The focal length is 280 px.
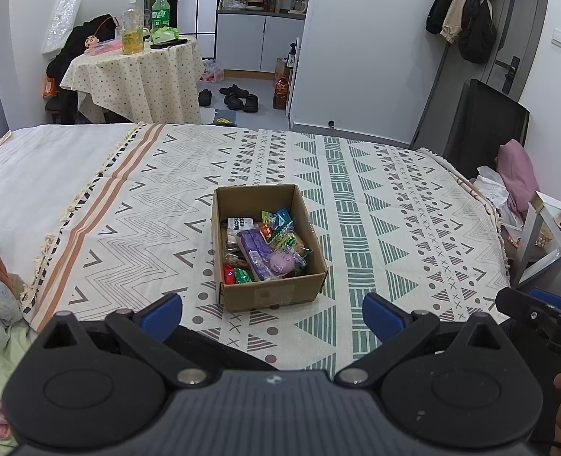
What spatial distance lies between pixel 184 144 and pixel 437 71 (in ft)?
5.671

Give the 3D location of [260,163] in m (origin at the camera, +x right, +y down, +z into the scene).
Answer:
(-0.055, -0.177, 0.749)

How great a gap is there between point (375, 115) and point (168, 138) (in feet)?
4.977

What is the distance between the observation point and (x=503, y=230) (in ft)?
2.416

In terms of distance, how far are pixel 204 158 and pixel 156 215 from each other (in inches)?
10.06

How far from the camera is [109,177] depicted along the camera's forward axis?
24.84 inches

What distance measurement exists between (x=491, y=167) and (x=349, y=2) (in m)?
1.281

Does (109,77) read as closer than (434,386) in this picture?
No

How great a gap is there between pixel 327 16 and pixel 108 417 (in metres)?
1.910

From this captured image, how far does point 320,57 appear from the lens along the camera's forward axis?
5.071ft

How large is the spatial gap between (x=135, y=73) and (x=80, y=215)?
580 millimetres

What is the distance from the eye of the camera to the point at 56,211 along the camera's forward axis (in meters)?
0.518

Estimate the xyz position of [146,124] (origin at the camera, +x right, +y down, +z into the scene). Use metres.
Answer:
(-0.469, -0.365, 0.844)

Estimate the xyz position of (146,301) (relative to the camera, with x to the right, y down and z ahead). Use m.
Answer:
(-0.225, 0.125, 0.416)

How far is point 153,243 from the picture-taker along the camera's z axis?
1.626 ft

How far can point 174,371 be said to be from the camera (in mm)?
59

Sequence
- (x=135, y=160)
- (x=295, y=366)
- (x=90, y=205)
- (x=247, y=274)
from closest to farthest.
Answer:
(x=295, y=366) < (x=247, y=274) < (x=90, y=205) < (x=135, y=160)

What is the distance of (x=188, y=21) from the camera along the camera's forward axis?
2.501 meters

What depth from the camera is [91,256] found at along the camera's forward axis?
1.487ft

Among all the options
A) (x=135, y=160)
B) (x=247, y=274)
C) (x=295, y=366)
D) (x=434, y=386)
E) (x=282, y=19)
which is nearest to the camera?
(x=434, y=386)

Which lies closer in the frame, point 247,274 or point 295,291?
point 295,291

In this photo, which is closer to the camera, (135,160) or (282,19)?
(135,160)

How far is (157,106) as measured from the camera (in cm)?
93.0
